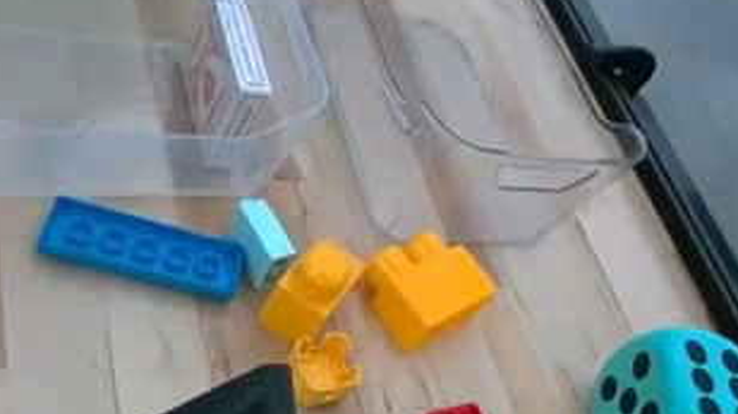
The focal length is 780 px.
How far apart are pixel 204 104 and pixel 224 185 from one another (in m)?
0.052

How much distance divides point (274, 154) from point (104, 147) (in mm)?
94

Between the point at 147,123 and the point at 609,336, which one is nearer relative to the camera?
the point at 147,123

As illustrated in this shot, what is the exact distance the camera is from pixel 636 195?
66.0 centimetres

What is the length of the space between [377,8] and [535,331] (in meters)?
0.311

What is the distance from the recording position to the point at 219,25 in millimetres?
468

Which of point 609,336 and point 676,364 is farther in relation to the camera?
point 609,336

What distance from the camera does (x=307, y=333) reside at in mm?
424

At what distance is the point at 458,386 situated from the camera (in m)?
0.462

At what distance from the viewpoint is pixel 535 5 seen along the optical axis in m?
0.789

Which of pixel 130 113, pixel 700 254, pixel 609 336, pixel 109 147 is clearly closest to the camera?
pixel 109 147

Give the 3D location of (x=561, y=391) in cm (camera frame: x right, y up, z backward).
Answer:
(12.6, -12.1, -49.0)

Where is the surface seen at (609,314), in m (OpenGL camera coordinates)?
(0.178, -0.079, -0.552)

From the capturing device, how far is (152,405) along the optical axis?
0.386 m

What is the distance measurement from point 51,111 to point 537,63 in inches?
16.77

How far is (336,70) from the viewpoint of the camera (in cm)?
59.8

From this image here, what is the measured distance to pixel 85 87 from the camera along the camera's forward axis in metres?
0.495

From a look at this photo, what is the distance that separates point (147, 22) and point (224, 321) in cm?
22.9

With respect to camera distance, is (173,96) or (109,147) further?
(173,96)

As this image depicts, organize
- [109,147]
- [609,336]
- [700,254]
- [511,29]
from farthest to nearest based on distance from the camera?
1. [511,29]
2. [700,254]
3. [609,336]
4. [109,147]

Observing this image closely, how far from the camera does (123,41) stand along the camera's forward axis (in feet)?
1.738

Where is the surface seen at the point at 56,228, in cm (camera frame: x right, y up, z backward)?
(-15.5, -1.2, -41.6)

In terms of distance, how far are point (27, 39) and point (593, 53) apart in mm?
471
